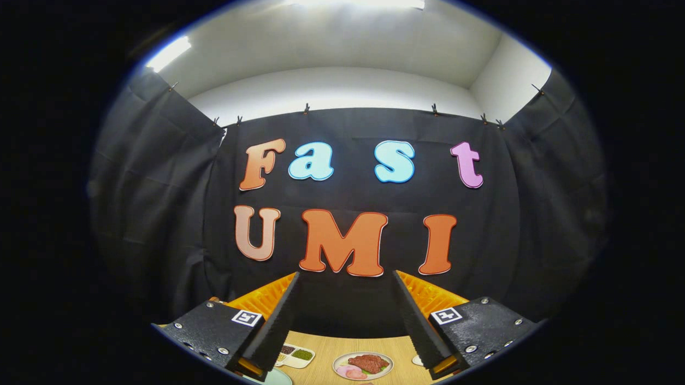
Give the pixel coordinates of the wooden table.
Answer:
[326, 359]

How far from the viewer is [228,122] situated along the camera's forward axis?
115.2cm

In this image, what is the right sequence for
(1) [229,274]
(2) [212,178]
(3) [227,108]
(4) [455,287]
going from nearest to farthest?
(4) [455,287]
(1) [229,274]
(2) [212,178]
(3) [227,108]

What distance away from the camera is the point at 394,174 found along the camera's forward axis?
2.495 feet

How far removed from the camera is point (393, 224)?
699mm

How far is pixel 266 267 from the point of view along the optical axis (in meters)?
0.735

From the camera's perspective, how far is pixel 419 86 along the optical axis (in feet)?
4.500

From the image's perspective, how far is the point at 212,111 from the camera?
1.543m

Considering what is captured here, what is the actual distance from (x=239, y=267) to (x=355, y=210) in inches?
28.13

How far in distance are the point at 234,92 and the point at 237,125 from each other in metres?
1.194

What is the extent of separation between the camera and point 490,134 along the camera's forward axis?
73.5 centimetres

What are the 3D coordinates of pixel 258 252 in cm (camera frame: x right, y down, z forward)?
(-41.1, 33.0, 75.9)

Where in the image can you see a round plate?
(362, 366)

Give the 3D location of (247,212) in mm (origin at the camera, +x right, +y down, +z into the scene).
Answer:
(-493, 111, 828)

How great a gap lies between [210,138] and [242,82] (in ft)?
4.849

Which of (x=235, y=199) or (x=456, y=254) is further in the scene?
(x=235, y=199)

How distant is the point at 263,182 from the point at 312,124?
0.454 meters

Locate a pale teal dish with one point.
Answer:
(275, 379)

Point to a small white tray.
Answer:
(295,355)

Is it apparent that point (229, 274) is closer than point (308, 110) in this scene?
Yes

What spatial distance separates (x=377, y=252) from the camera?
2.210 feet
